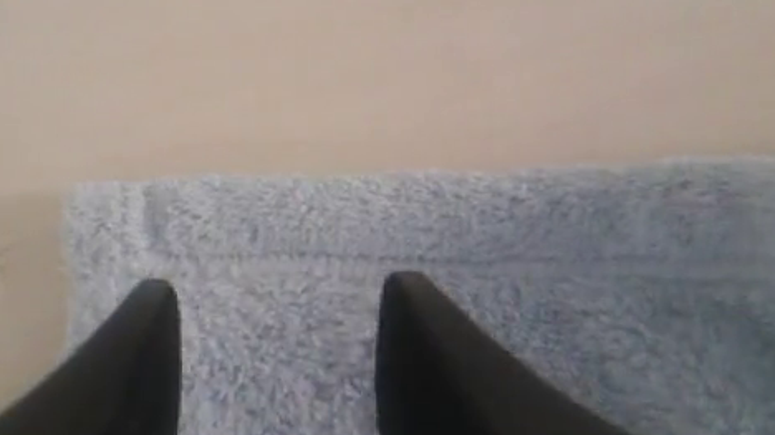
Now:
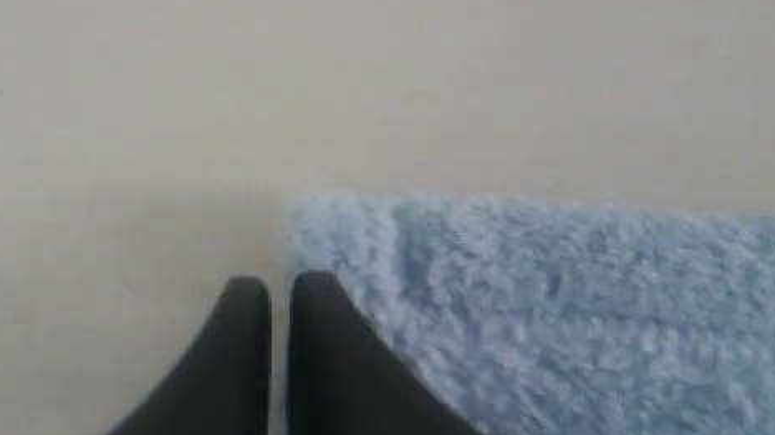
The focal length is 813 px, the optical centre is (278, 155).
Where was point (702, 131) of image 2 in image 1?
[281, 143]
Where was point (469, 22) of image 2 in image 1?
[125, 77]
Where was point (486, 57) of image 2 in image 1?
[136, 103]
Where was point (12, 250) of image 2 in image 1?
out of view
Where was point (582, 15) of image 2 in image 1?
[203, 64]
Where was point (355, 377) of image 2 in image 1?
on the gripper
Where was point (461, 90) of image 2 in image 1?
[118, 130]
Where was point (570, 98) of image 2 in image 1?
[193, 128]
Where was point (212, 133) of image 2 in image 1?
out of view
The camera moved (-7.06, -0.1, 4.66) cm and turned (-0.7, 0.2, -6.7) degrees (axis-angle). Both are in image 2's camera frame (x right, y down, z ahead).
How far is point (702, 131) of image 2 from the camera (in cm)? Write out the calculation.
Match in image 1: (281, 143)
Lens distortion: small
Corrected for the turn = (281, 143) rotated by (0.7, -0.2, 6.7) degrees = (280, 133)
Shift in x = 280 − 702 = -422 px
Pixels from centre = 280 − 278 = 2 px
Depth = (focal length × move right − pixels from centre × move ahead) ÷ shift = (813 × (-7.06) − 2 × 4.66) ÷ (-422) = (-5739.78 − 9.32) ÷ (-422) = -5749.1 ÷ (-422) = 13.6 cm
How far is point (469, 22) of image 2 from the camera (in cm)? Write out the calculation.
Match in image 1: (125, 77)
Lens distortion: small
Corrected for the turn = (125, 77) rotated by (0.7, -0.2, 6.7) degrees = (133, 49)
Shift in x = 133 − 469 = -336 px
Pixels from centre = 133 − 278 = -145 px
Depth = (focal length × move right − pixels from centre × move ahead) ÷ shift = (813 × (-7.06) − (-145) × 4.66) ÷ (-336) = (-5739.78 − (-675.7)) ÷ (-336) = -5064.08 ÷ (-336) = 15.1 cm
